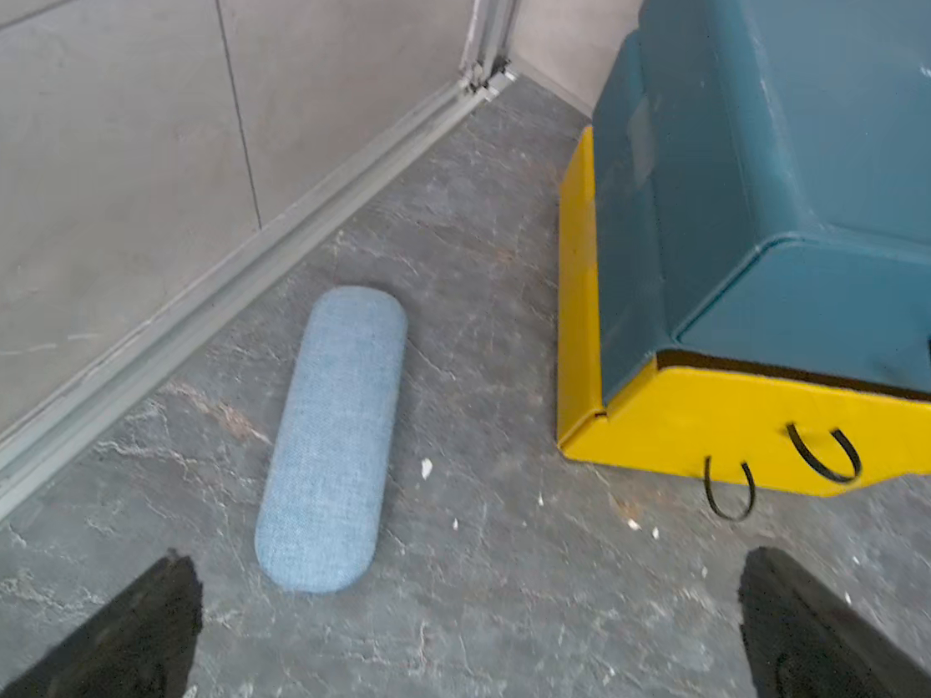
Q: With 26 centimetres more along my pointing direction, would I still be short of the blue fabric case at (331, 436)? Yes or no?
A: no
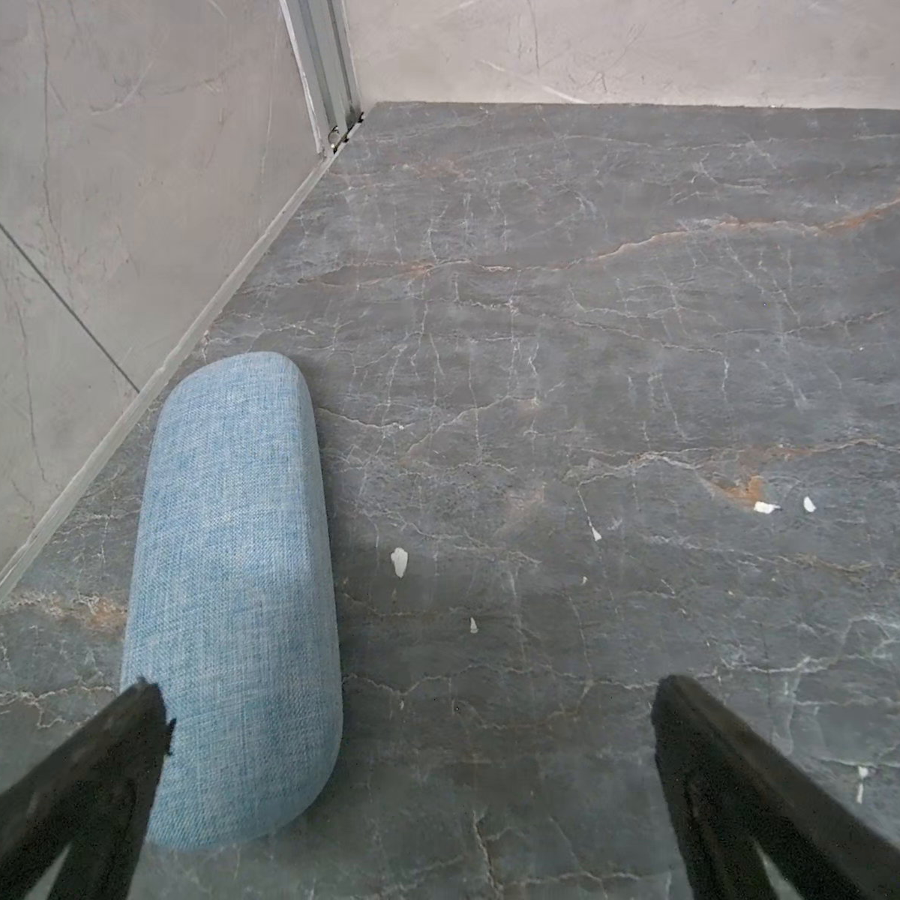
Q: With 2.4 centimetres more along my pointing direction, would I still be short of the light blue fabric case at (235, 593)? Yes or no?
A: yes
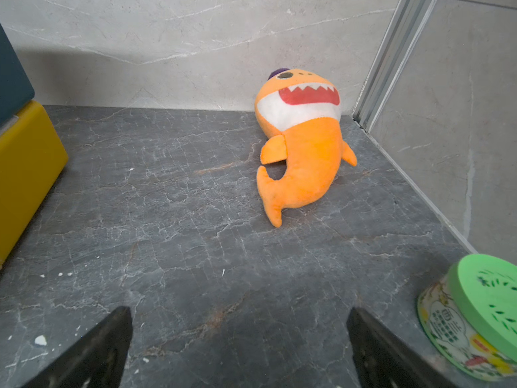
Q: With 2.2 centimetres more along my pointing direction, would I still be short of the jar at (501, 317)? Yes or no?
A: yes
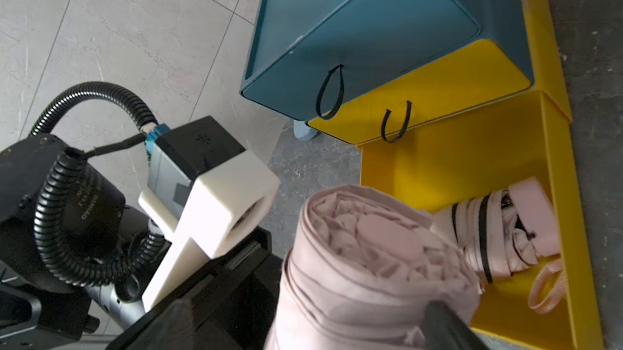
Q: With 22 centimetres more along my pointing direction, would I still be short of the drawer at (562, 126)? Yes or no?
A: no
